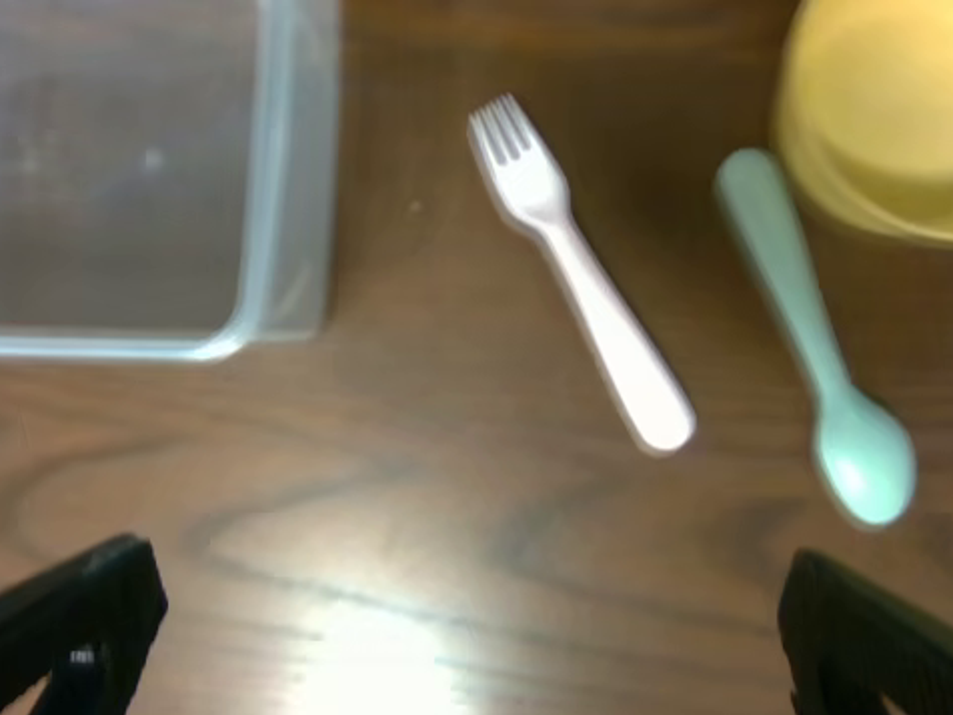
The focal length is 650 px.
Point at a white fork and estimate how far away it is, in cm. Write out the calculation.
Pixel: (517, 163)
Edges: (485, 108), (674, 452)
Size in pixels = √((674 − 485)² + (452 − 108)²) = 393 px
Real size ≈ 16.6 cm
Distance from the camera = focal length × real size ÷ size in pixels = 650 × 16.6 ÷ 393 = 27.5 cm
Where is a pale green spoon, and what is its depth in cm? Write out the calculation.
Pixel: (863, 453)
Edges: (723, 163), (896, 518)
Size in pixels = √((896 − 723)² + (518 − 163)²) = 395 px
Real size ≈ 15.8 cm
Distance from the camera = focal length × real size ÷ size in pixels = 650 × 15.8 ÷ 395 = 26.0 cm
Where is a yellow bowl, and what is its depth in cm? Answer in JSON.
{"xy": [943, 91], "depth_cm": 26.1}
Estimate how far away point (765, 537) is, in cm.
26.6
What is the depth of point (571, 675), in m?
0.27
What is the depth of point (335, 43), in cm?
28.9
